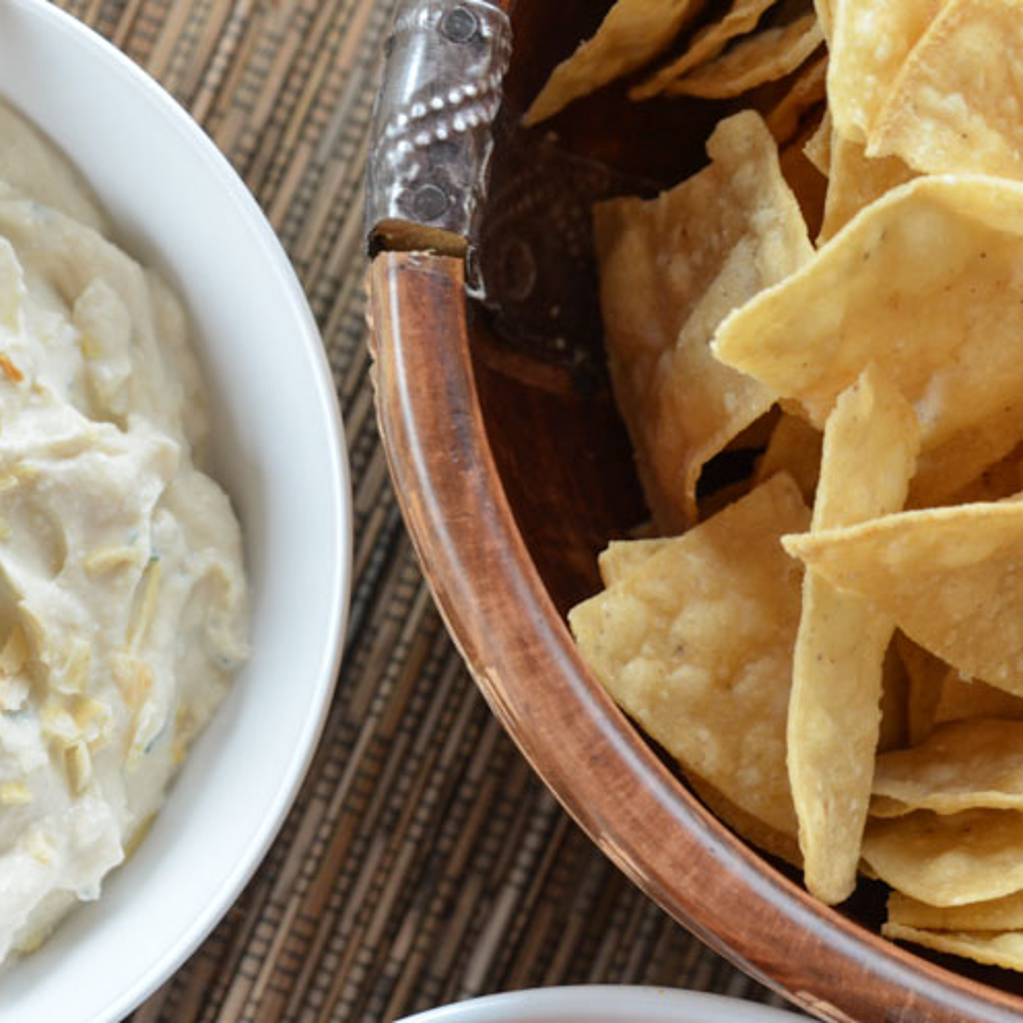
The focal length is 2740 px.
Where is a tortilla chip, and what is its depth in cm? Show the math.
Position in the image: (844, 642)
Edge pixels: (819, 898), (869, 370)
Size in the image = √((869 - 819)² + (898 - 370)²) = 530 px
Physical size ≈ 7.2 cm
Depth = focal length · physical size / size in the image = 2740 · 7.2 / 530 = 37.2 cm
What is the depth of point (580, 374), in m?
0.429
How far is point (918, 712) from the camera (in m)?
0.410
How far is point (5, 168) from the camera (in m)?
0.428
